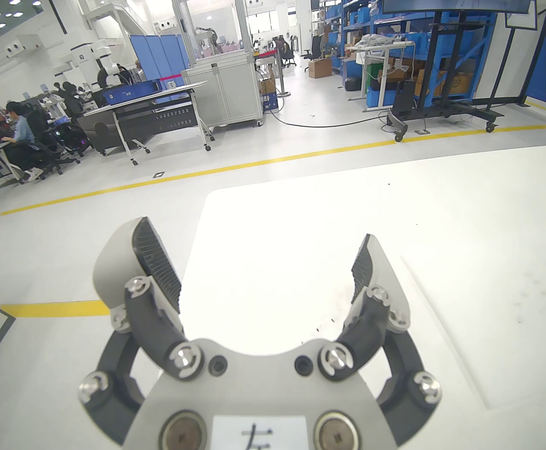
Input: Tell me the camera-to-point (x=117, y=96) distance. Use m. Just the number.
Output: 2.19
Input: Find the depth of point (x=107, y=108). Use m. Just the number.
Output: 2.18
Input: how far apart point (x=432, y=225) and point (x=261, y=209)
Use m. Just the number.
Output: 0.31
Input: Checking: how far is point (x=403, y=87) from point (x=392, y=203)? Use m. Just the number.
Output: 2.36
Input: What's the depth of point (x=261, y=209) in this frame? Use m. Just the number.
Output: 0.43
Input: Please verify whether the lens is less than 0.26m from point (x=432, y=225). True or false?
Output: False
